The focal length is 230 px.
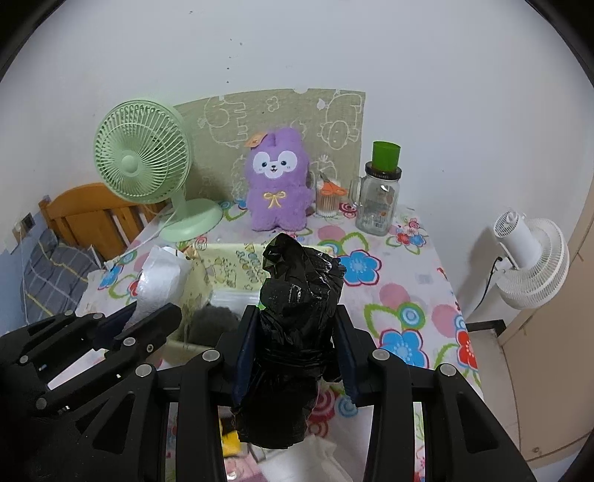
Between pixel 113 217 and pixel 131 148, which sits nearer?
pixel 131 148

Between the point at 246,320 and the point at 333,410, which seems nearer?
the point at 246,320

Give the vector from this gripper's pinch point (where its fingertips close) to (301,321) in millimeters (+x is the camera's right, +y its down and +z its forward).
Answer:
(2, -5, -27)

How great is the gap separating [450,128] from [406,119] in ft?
0.404

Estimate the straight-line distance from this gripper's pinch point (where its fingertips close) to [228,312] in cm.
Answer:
16.7

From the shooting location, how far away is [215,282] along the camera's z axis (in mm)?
335

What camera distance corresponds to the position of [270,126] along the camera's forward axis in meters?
0.465

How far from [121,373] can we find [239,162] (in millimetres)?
545

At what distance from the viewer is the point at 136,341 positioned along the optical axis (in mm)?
87

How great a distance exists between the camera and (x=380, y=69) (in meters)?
0.344

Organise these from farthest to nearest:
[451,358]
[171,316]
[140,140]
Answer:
[140,140] → [451,358] → [171,316]

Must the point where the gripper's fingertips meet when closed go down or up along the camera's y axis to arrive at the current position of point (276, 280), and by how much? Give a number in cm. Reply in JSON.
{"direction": "up", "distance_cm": 2.3}

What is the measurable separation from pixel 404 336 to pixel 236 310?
24.6 cm

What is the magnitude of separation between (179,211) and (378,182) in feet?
1.435

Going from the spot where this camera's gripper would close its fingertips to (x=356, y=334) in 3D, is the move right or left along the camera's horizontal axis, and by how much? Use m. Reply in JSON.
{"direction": "right", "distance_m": 0.025}

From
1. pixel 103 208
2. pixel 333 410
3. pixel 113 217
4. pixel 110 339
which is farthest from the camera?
pixel 113 217

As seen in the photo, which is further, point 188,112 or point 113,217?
point 113,217

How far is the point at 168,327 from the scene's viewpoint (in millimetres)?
121

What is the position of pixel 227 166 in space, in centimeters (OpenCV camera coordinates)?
(-17.5, -22.5, 53.9)

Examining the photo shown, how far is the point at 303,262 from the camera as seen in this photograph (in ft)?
0.379

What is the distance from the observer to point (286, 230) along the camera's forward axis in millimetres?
479

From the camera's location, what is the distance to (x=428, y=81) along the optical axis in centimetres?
33.5

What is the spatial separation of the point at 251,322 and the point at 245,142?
50.4 cm

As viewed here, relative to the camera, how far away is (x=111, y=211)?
646mm

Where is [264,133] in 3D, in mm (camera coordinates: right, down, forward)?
(-69, -273, 464)

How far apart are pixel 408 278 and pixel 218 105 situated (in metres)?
0.551

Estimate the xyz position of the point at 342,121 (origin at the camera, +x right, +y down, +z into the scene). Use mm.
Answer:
(105, -296, 441)
